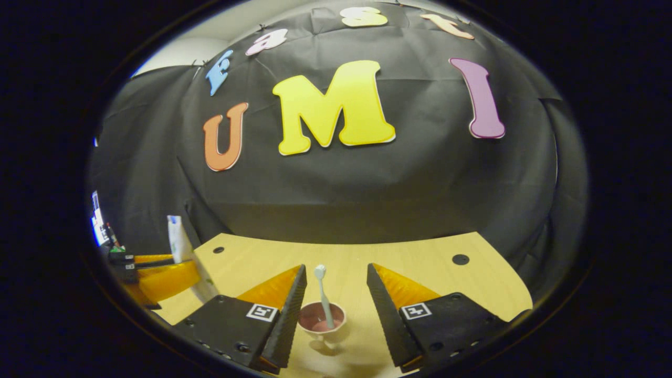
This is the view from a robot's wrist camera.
Is the separation between pixel 268,120 and the camera under 700 millimetres? (Y/N)
Y

Measure pixel 305,151 to the desktop seen at 420,262, straight line. Answer in a sentence.
As the crow flies, pixel 305,151 to the desktop seen at 420,262 is 455 millimetres.

is the desktop seen at 420,262 further away than 900 millimetres from cam
(Y/N)
N

Give an estimate of the distance between pixel 268,120 and pixel 263,221. Answer in a sentence.
The segment joining pixel 268,120 and pixel 263,221 has a length of 394 millimetres.

Where along the depth axis is pixel 205,116, counting from the camera? Answer in a sentence.
The image puts pixel 205,116 at a depth of 524 millimetres.

By how much does the camera's distance to pixel 263,221 exceed its distance to pixel 305,151? Answer in a sentence.
The depth of pixel 263,221 exceeds that of pixel 305,151 by 110 millimetres.

how far away is pixel 321,147 from pixel 267,114
Answer in a sentence.
A straight line from pixel 267,114 to pixel 321,147 would be 236 millimetres long.

Check which of pixel 471,209 and pixel 267,114 is farther from the camera. Answer in a sentence.
Checking pixel 471,209 against pixel 267,114, the farther from the camera turns out to be pixel 267,114.

